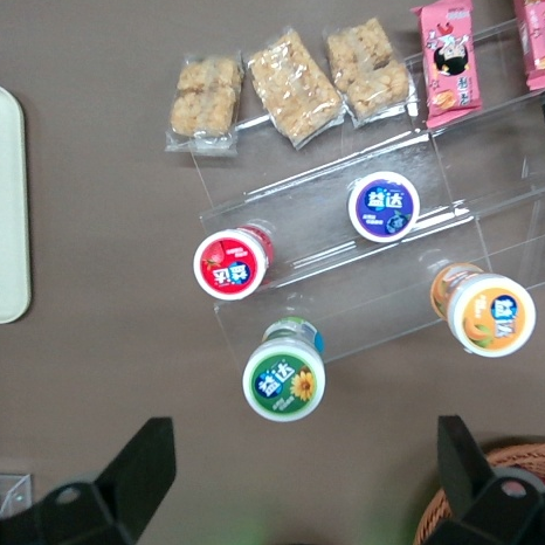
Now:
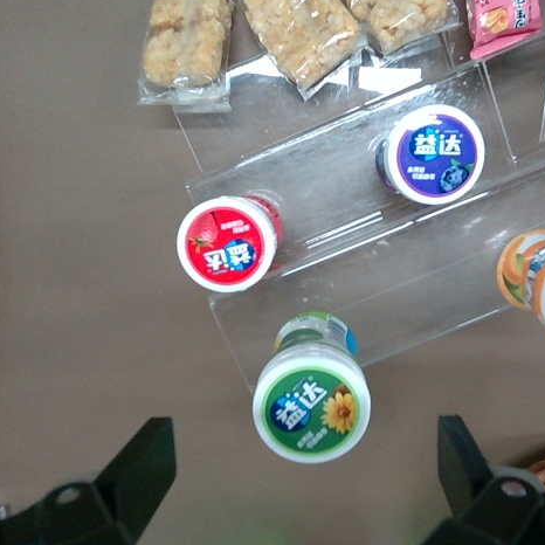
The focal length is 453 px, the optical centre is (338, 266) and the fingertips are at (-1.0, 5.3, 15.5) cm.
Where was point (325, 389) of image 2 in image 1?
[293, 368]
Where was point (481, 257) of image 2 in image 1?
[418, 282]
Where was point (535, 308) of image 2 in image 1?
[446, 319]
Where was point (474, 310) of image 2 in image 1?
[414, 322]
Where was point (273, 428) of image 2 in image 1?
[256, 395]
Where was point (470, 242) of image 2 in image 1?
[411, 271]
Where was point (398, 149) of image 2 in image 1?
[356, 201]
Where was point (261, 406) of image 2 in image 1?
[249, 379]
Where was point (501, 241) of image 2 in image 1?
[433, 271]
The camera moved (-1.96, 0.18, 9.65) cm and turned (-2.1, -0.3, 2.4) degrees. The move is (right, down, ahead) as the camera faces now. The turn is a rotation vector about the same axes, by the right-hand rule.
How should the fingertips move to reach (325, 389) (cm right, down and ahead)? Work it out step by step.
Match in image 1: (293, 368)
Lens distortion: small
With the camera's turn undone = (293, 368) rotated by (2.1, 0.3, -2.4) degrees = (300, 352)
Disparity in y = 352 - 389 = -37 px
Pixels from centre = 352 - 266 = 86 px
Depth = (focal length * move down - pixels from centre * move ahead) / disparity = (453 * 0.18 - 86 * 9.65) / (-37) = (81.54 - 829.9) / (-37) = -748.36 / (-37) = 20.2 cm
Right of the camera = (x - centre x) * depth / focal length = (325 - 338) * 20.2 / 453 = -0.6 cm
Down from the camera = (y - centre y) * depth / focal length = (389 - 266) * 20.2 / 453 = 5.5 cm
Offset = (right, down, depth) - fingertips = (-0.6, 5.5, 20.2) - (-1.0, 5.3, 15.5) = (0.4, 0.2, 4.7) cm
Between the fingers? no
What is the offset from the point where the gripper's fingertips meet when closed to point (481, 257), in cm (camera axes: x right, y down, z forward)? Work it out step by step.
Match in image 1: (418, 282)
Lens distortion: small
With the camera's turn undone = (418, 282) rotated by (2.1, 0.3, -2.4) degrees = (421, 262)
Disparity in x = 421 - 481 = -60 px
Pixels from centre = 421 - 338 = 83 px
Depth = (focal length * move right - pixels from centre * move ahead) / disparity = (453 * (-1.96) - 83 * 9.65) / (-60) = (-887.88 - 800.95) / (-60) = -1688.83 / (-60) = 28.1 cm
Right of the camera = (x - centre x) * depth / focal length = (481 - 338) * 28.1 / 453 = 8.9 cm
Down from the camera = (y - centre y) * depth / focal length = (257 - 266) * 28.1 / 453 = -0.6 cm
Offset = (right, down, depth) - fingertips = (8.9, -0.6, 28.1) - (-1.0, 5.3, 15.5) = (9.9, -5.9, 12.6) cm
Between the fingers? no
